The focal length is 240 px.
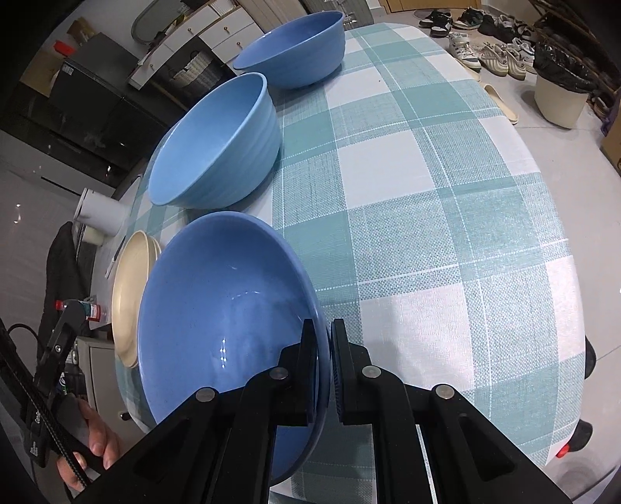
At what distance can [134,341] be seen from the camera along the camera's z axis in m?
0.282

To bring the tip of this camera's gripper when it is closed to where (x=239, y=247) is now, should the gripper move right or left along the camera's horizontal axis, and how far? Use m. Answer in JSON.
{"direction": "left", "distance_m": 0.061}

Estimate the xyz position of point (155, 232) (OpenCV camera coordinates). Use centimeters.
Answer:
(-28.5, -6.3, 33.5)

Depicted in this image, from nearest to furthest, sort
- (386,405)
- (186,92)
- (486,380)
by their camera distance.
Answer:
(386,405) → (486,380) → (186,92)

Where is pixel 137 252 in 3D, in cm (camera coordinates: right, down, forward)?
(-29.8, -2.7, 30.4)

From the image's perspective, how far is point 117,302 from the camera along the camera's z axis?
302 mm

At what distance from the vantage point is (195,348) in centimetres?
17.4

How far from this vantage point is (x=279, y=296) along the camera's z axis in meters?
0.175

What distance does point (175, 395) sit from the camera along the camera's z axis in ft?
0.472

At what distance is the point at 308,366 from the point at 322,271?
114 millimetres

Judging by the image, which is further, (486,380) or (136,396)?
(136,396)

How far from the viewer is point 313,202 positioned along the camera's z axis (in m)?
0.212

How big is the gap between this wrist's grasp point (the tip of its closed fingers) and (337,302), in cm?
5.4

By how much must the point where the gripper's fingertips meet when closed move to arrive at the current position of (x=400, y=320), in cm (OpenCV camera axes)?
(5.5, 0.0, 3.0)

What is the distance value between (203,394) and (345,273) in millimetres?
138

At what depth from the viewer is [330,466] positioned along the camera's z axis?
14.7 cm

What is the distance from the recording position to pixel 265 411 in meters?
0.060

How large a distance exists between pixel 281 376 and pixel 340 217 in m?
0.148

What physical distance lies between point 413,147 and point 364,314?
0.504 ft

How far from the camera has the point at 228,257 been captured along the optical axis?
0.176 m

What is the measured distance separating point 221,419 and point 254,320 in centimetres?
12.3

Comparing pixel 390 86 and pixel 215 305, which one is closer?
pixel 215 305

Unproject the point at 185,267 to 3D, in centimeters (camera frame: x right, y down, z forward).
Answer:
(-10.8, -0.1, 16.8)

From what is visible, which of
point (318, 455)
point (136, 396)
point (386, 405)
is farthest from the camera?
point (136, 396)

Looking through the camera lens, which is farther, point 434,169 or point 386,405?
point 434,169

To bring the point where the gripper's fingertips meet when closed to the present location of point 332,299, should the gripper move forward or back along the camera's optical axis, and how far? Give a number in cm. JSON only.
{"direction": "forward", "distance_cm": 5.4}

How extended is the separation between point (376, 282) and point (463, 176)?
11.6cm
